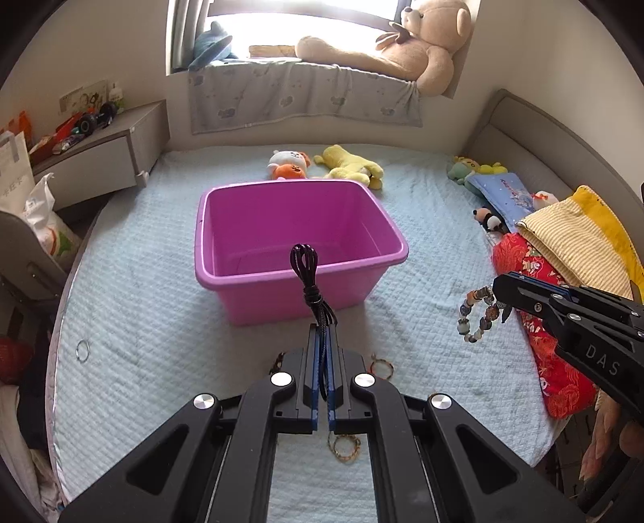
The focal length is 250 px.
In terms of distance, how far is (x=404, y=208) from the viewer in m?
0.85

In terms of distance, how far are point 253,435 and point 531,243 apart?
847 mm

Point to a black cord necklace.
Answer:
(307, 277)

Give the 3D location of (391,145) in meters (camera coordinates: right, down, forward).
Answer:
(0.390, -0.693, 1.220)

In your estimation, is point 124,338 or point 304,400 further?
point 124,338

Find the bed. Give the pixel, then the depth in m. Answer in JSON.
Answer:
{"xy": [141, 362], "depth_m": 0.371}

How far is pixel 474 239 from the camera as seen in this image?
0.82 m

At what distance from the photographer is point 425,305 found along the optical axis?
1.909 ft

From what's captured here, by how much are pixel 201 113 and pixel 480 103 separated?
1.60m

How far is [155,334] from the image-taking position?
1.369ft

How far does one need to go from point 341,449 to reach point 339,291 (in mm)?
295

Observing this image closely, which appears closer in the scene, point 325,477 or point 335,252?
point 325,477

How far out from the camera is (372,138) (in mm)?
1162

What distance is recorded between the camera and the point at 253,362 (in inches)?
17.06

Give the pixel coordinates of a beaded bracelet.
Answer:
[477,314]

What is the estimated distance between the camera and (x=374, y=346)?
49.2cm

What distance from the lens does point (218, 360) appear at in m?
0.42

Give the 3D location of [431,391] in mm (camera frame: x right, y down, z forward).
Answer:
(230, 257, 438)

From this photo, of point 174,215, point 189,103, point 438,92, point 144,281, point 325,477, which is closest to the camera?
point 325,477

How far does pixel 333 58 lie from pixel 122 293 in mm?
1222
